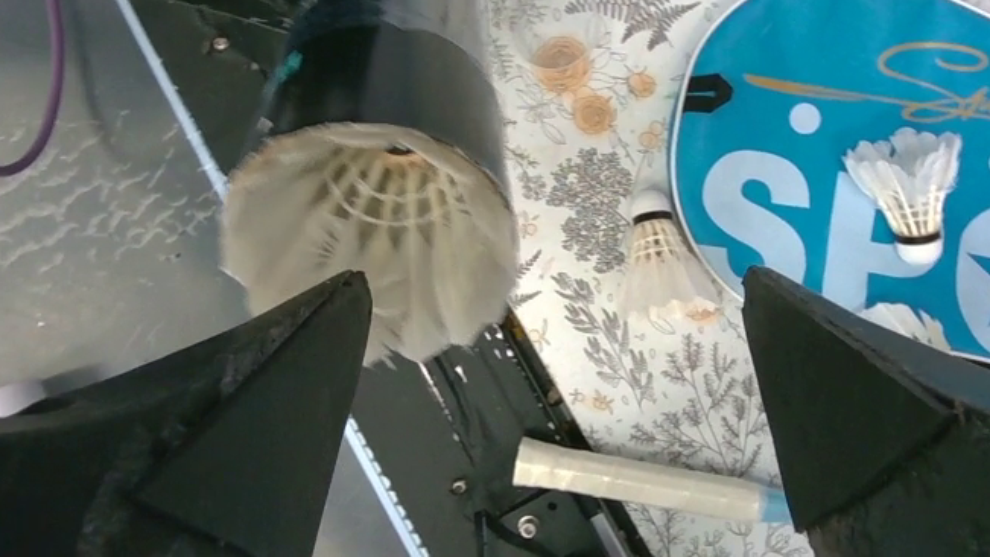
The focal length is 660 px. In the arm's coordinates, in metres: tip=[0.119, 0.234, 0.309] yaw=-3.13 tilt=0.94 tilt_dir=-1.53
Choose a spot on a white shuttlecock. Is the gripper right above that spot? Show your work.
White shuttlecock: pixel (356, 198)
Going straight down, the gripper lands at: (574, 254)
Gap right in the picture ≈ -0.046 m
Gap up in the picture ≈ 0.020 m
Picture right, in the arm's axes = (cos(yaw), sin(yaw)) = (cos(-3.13), sin(-3.13)) = (-1.000, -0.012)
Picture up, in the arm's axes = (-sin(yaw), cos(yaw)) = (0.012, -1.000)
Move = gap right × picture right + gap up × picture up = -0.046 × (-1.000, -0.012) + 0.020 × (0.012, -1.000) = (0.046, -0.019) m
Target = tip + move = (0.119, 0.234) + (0.046, -0.019) = (0.165, 0.215) m
Distance to move = √(0.046² + (-0.019)²) = 0.050 m
Lined up (within 0.02 m)? 0.050 ≥ 0.02, so no
